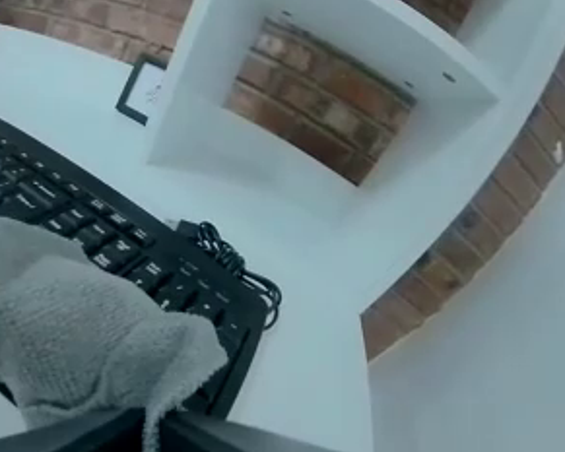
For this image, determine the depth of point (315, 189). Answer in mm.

523mm

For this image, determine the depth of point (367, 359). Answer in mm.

763mm

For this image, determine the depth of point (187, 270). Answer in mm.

182mm

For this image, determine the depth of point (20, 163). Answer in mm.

160mm

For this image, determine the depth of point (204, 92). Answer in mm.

364mm

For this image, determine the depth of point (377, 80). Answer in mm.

547mm

